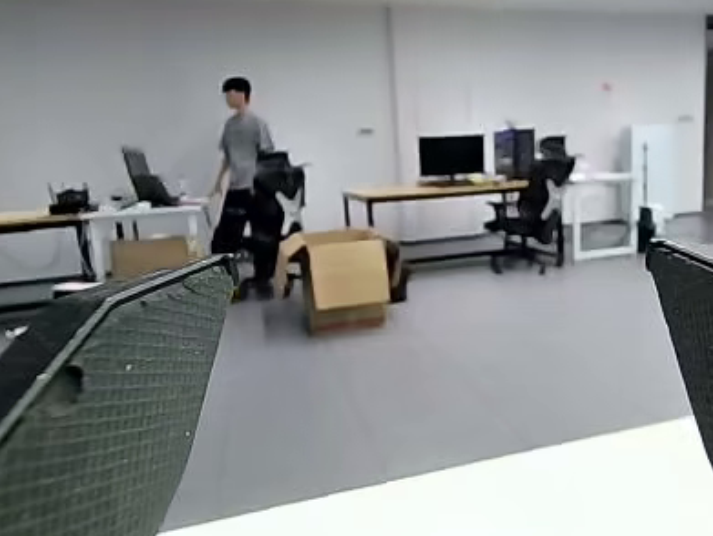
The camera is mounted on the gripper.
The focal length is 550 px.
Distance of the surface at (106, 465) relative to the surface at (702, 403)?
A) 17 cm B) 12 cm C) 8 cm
C
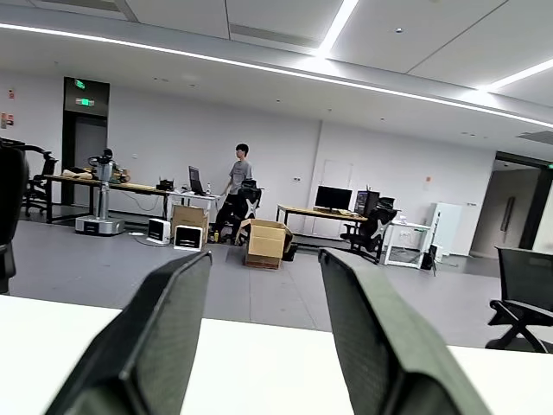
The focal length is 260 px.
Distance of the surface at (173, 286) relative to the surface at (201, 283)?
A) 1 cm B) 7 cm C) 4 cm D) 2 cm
D
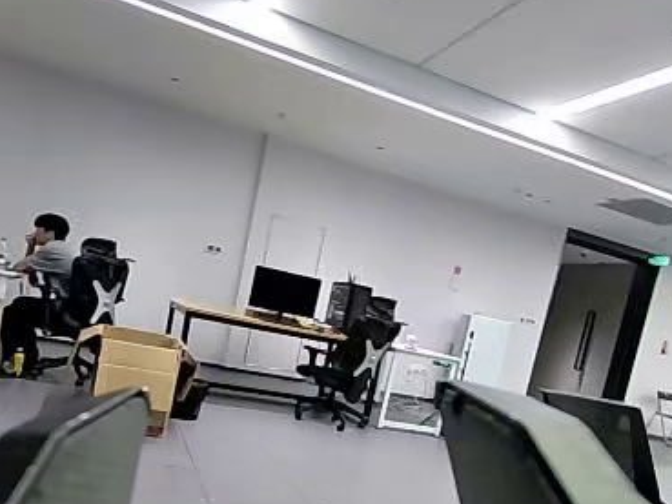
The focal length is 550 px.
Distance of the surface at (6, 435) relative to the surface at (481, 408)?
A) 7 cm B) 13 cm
A
